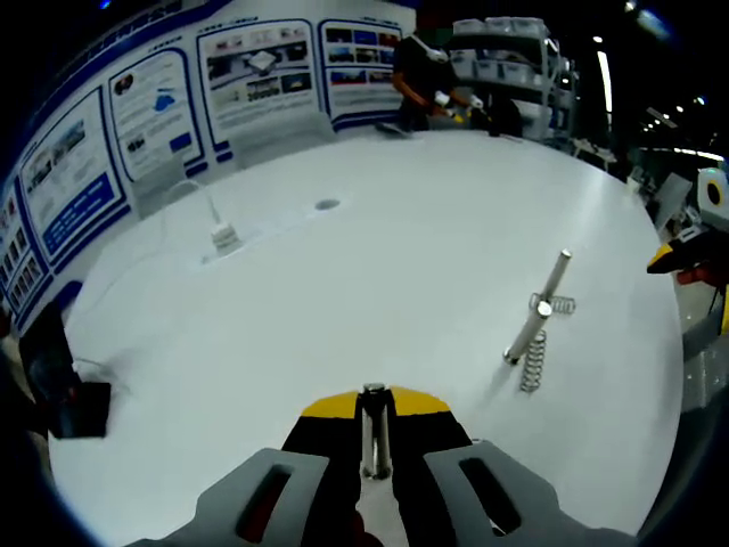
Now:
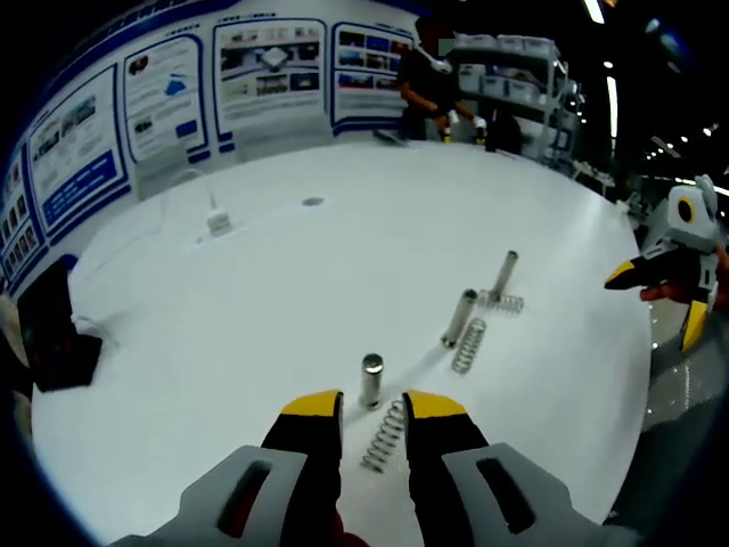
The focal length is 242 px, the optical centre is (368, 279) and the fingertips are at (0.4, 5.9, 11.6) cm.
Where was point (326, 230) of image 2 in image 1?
[346, 237]
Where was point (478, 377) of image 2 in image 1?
[544, 391]
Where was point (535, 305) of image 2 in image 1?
[583, 304]
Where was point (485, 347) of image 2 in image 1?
[547, 357]
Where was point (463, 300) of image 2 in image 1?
[533, 316]
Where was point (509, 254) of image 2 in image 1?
[561, 257]
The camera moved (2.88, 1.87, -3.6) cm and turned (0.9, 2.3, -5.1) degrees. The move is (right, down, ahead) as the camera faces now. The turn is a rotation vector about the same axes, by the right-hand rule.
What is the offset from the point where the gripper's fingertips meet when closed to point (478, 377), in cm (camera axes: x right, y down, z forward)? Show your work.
In image 1: (544, 391)
Lens distortion: too large to triangulate
Estimated depth ≈ 16.9 cm
Right of the camera ≈ 8.9 cm
Down from the camera ≈ 7.9 cm
Offset = (right, down, depth) - fingertips = (8.9, 7.9, 16.9) - (0.4, 5.9, 11.6) = (8.5, 2.0, 5.3) cm
Would closing now pinch that exact spot? no
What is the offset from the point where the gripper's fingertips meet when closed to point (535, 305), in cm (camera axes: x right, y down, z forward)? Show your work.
In image 1: (583, 304)
Lens distortion: too large to triangulate
Estimated depth ≈ 22.9 cm
Right of the camera ≈ 19.2 cm
Down from the camera ≈ 3.1 cm
Offset = (right, down, depth) - fingertips = (19.2, 3.1, 22.9) - (0.4, 5.9, 11.6) = (18.8, -2.8, 11.3) cm
Would closing now pinch that exact spot? no
